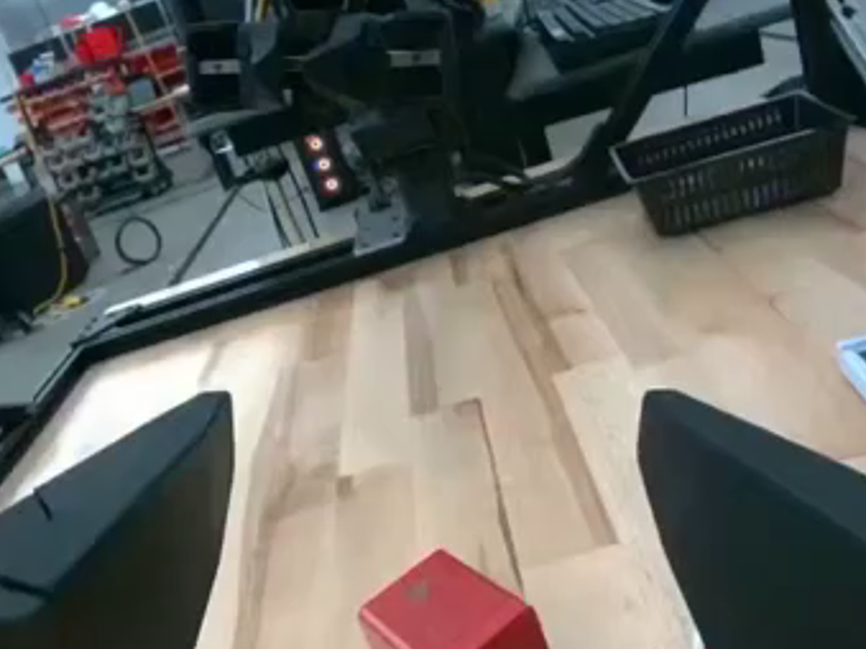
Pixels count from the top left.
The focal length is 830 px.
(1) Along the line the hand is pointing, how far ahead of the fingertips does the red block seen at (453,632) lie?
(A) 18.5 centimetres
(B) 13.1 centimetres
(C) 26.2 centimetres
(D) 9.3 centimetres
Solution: B
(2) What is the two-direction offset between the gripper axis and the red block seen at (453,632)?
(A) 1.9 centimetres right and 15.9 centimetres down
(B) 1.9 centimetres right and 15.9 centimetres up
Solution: A
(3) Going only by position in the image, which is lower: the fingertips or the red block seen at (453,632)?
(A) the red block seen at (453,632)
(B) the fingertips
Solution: A
